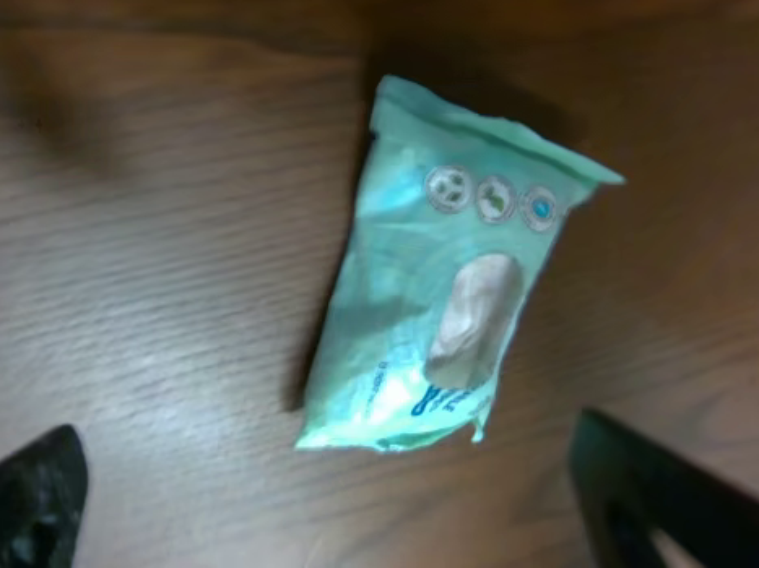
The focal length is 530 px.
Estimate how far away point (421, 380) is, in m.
0.162
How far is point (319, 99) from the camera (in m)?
0.157
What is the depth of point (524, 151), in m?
0.153
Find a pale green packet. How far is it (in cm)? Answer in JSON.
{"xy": [472, 189], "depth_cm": 14.8}
